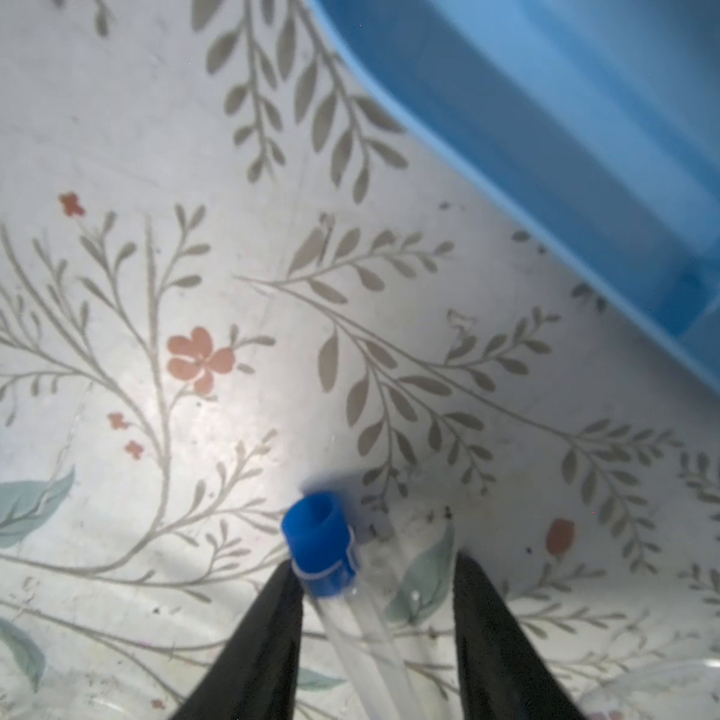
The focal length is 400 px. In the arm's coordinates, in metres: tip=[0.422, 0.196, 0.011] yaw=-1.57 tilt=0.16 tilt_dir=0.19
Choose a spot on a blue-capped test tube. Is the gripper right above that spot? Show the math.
Blue-capped test tube: pixel (322, 548)
Going straight down, the gripper lands at: (373, 576)
Offset right in the image ≈ -0.010 m
Offset up in the image ≈ 0.016 m
Image right, in the arm's axes = (cos(yaw), sin(yaw)) = (cos(-1.57), sin(-1.57)) = (0.001, -1.000)
Image up, in the arm's axes = (-sin(yaw), cos(yaw)) = (1.000, 0.001)
Move = offset right × image right + offset up × image up = -0.010 × (0.001, -1.000) + 0.016 × (1.000, 0.001) = (0.016, 0.010) m
Goal = tip + move = (0.422, 0.196) + (0.016, 0.010) = (0.438, 0.206) m
Distance to move = √(0.016² + 0.010²) = 0.019 m
Lined up (within 0.02 m)? 0.019 < 0.02, so yes
